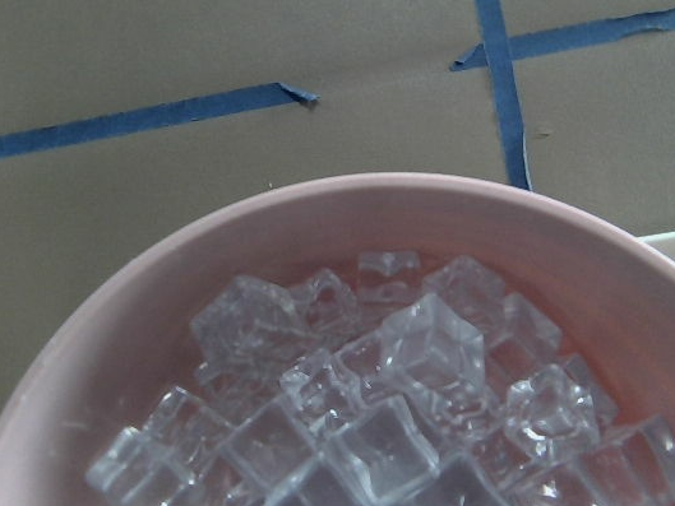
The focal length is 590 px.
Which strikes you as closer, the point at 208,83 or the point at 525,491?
the point at 525,491

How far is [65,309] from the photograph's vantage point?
24.7 centimetres

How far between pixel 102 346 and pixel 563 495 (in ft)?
0.431

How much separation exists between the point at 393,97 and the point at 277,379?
0.129 meters

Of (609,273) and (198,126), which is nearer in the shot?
(609,273)

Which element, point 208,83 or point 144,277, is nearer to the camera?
point 144,277

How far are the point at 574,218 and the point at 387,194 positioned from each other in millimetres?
42

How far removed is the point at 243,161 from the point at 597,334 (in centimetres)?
15.2

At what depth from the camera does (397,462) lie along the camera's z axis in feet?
0.549

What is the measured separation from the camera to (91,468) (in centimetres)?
17.0

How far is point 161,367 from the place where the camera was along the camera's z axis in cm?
17.5

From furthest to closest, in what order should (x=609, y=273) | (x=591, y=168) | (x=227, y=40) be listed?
1. (x=227, y=40)
2. (x=591, y=168)
3. (x=609, y=273)

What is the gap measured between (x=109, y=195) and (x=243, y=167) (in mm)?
58

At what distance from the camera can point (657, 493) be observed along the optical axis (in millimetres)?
163

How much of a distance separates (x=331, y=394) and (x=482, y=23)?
0.544 ft

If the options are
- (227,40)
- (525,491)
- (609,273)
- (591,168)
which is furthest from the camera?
(227,40)

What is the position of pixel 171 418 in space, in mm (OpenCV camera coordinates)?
(-50, 50, 179)

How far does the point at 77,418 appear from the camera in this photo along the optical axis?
158 mm

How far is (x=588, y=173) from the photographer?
23.2cm

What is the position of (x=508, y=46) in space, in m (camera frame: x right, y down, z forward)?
(0.070, -0.084, 0.242)

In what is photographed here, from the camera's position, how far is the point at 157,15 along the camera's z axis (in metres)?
0.259

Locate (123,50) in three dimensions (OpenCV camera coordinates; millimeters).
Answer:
(-93, -88, 258)

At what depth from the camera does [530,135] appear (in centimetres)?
23.6
